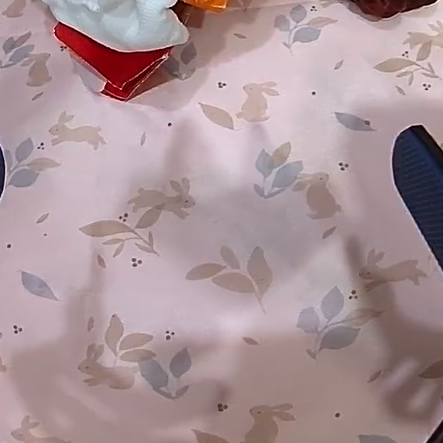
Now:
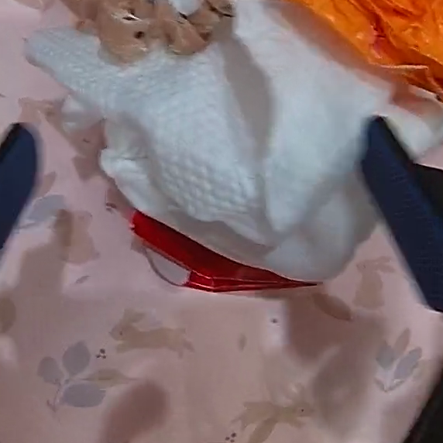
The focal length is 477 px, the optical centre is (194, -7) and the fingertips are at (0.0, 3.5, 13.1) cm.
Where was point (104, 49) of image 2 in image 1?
out of view
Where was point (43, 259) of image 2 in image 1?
[14, 85]
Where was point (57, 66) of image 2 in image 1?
out of view
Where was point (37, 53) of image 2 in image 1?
out of view
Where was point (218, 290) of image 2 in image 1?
[128, 99]
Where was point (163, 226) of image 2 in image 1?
[75, 33]
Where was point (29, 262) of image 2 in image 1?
[3, 87]
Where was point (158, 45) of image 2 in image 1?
out of view
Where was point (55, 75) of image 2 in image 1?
out of view
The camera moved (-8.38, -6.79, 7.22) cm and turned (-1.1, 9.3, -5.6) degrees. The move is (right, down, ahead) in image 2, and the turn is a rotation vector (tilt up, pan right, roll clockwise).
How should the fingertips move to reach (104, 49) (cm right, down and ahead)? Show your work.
Match in image 1: out of view, so can't triangulate
Estimated depth ~ 14.3 cm
Right of the camera = (x - centre x) * depth / focal length = (104 - 194) * 14.3 / 477 = -2.7 cm
Down from the camera = (y - centre y) * depth / focal length = (49 - (-7)) * 14.3 / 477 = 1.7 cm
Offset = (right, down, depth) - fingertips = (-2.7, 1.7, 14.3) - (0.0, 3.5, 13.1) = (-2.7, -1.8, 1.2) cm
Would closing now pinch that exact spot? no
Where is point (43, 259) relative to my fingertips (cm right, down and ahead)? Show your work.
Match in image 1: (14, 85)
Lens distortion: too large to triangulate
Estimated depth ~ 15.5 cm
Right of the camera ~ -5.8 cm
Down from the camera ~ 10.2 cm
Offset = (right, down, depth) - fingertips = (-5.8, 10.2, 15.5) - (0.0, 3.5, 13.1) = (-5.8, 6.7, 2.4) cm
Would closing now pinch that exact spot? no
